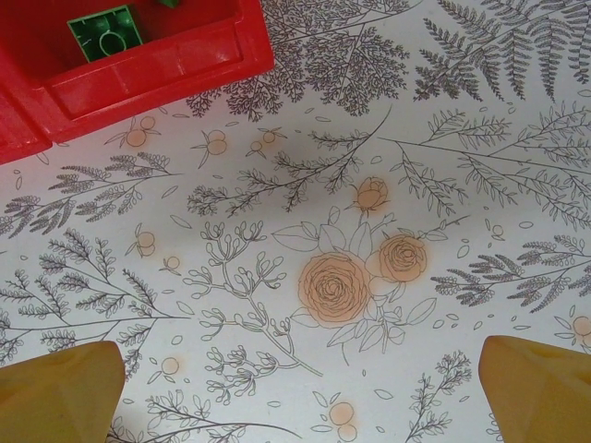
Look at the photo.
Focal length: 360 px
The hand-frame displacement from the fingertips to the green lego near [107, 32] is 10 cm left, 8 cm up and 15 cm forward.
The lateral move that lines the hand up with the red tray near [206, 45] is 4 cm left.
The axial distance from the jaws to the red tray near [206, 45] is 12 cm.
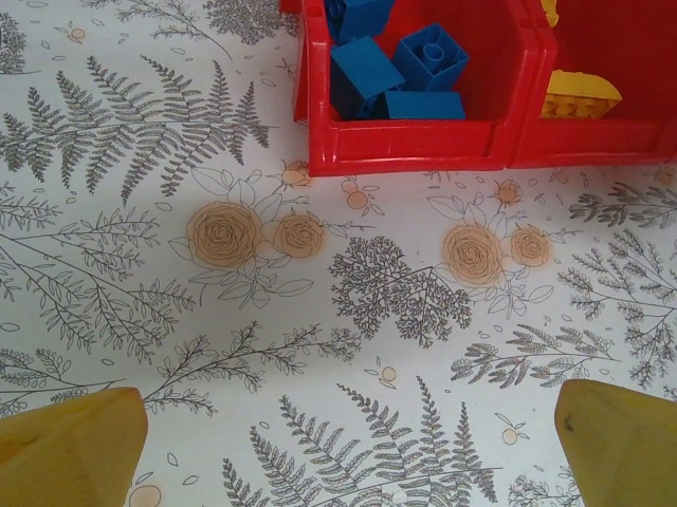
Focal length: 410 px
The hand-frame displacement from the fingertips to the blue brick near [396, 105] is 3 cm right, 5 cm up and 18 cm forward.
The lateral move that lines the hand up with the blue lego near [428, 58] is 5 cm right.
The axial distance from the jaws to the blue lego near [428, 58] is 20 cm.
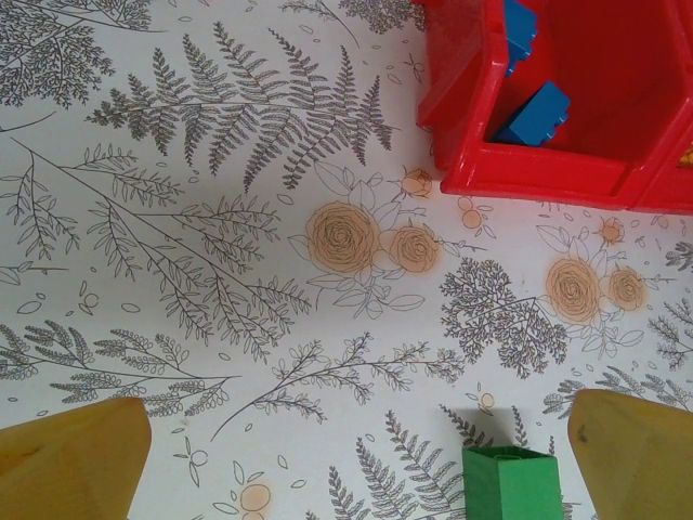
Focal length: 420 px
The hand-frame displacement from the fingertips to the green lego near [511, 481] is 7 cm right, 10 cm down and 6 cm forward.
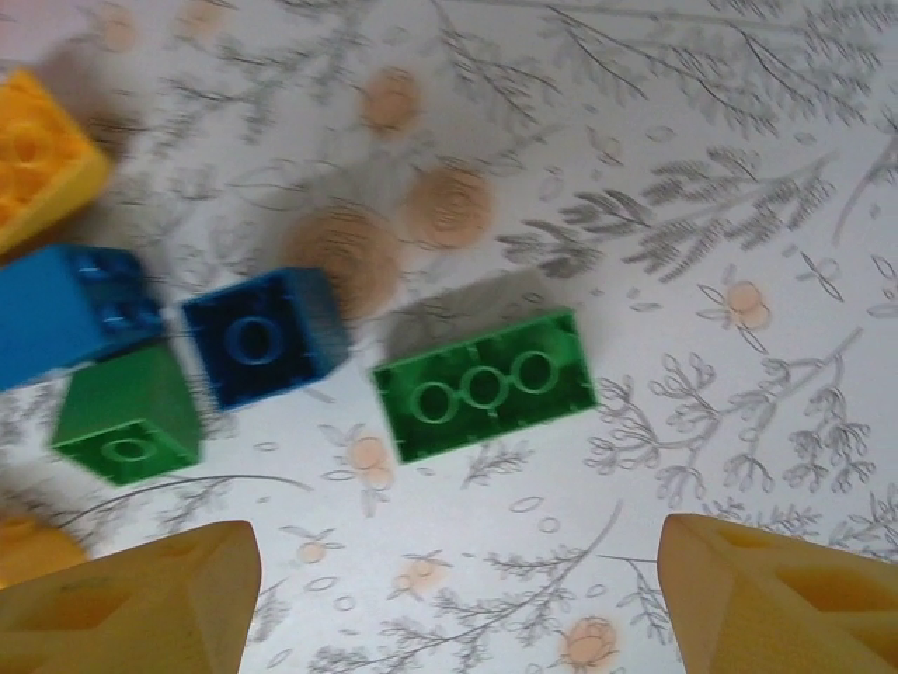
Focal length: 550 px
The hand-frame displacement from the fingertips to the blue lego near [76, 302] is 11 cm left, 1 cm up and 8 cm forward.
